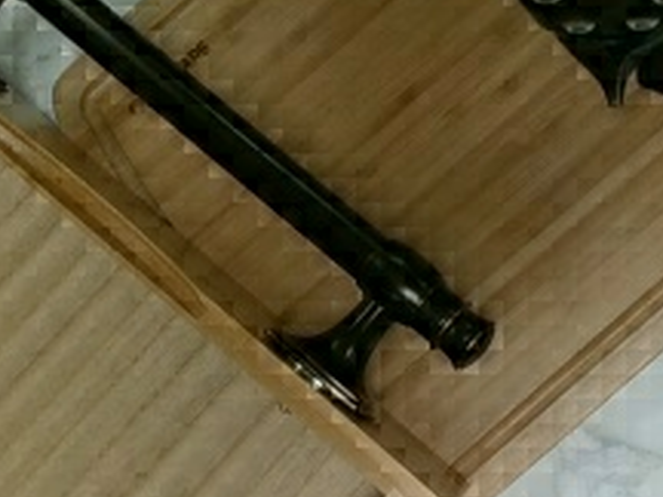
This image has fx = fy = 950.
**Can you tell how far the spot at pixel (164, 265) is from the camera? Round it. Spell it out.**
thirty-eight centimetres

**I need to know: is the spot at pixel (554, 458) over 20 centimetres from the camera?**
yes

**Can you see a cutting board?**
yes

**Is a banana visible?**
no

